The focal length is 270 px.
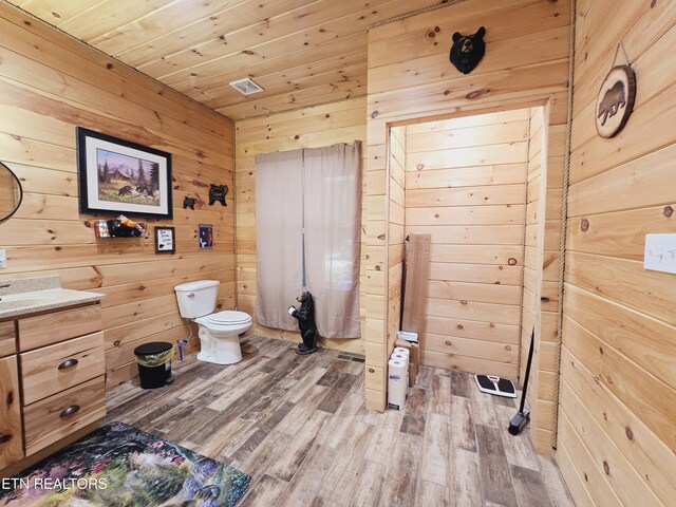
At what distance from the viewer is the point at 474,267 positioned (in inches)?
94.7

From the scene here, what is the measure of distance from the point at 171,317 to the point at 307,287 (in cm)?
136

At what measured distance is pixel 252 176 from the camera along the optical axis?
10.7 feet

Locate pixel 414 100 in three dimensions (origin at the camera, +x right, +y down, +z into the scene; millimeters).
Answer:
(485, -967, 1723)

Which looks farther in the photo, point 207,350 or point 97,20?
point 207,350

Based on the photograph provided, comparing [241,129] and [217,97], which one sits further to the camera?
[241,129]

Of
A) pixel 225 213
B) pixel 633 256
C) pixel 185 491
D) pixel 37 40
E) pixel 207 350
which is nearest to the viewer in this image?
pixel 633 256

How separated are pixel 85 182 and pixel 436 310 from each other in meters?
3.03

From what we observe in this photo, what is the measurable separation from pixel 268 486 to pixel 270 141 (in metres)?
3.08

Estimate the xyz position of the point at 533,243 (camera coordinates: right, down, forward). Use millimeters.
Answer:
(1455, -75, 2020)

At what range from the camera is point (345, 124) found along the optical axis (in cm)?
280

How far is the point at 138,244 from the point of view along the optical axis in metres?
2.39

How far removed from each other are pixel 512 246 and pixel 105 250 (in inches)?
131

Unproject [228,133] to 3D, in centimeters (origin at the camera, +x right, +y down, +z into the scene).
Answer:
(-132, -144, 327)

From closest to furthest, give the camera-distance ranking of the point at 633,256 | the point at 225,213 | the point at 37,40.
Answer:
the point at 633,256
the point at 37,40
the point at 225,213

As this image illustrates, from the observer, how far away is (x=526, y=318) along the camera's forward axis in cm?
212

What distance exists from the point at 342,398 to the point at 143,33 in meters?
3.01

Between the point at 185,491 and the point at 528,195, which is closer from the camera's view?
the point at 185,491

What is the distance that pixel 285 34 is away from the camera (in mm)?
1915

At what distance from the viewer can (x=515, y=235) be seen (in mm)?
2266

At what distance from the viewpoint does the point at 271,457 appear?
1.54 meters

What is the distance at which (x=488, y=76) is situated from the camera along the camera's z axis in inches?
61.3

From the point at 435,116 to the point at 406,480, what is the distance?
2.06 metres
